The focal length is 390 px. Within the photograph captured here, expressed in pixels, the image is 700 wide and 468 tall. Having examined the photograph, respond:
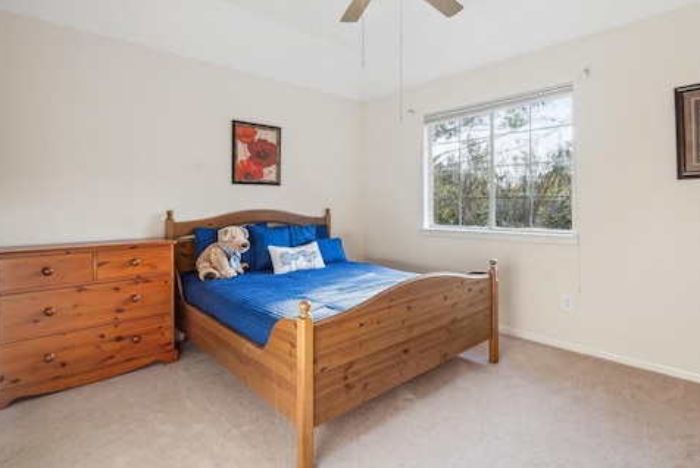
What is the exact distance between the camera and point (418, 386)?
8.04 feet

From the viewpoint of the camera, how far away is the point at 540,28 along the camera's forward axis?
2.85 m

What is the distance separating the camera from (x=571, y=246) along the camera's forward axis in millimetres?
2820

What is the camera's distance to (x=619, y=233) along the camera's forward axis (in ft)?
8.42

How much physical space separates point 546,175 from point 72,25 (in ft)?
12.2

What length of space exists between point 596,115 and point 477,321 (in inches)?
68.7

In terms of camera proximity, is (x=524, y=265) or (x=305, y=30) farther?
(x=305, y=30)

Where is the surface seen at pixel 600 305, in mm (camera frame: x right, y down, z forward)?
(1869, 529, 2686)

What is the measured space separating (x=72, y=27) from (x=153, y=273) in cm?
184

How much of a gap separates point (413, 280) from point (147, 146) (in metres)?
2.44

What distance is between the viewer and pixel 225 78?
359cm

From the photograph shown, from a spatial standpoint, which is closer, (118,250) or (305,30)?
(118,250)

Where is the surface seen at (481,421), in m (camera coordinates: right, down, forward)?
(0.71, 1.00, 2.03)

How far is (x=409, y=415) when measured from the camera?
7.00 feet

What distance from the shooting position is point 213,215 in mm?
3612

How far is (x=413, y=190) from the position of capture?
4.02 meters

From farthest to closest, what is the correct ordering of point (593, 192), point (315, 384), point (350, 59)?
point (350, 59) → point (593, 192) → point (315, 384)

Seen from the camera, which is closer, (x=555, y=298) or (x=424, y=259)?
(x=555, y=298)

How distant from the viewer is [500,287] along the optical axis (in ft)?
10.9

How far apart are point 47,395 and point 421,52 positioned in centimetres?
394

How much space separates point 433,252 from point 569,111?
70.5 inches

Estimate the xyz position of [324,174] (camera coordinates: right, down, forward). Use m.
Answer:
(-0.26, -0.67, 4.35)

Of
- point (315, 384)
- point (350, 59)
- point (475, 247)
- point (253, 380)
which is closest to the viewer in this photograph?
point (315, 384)
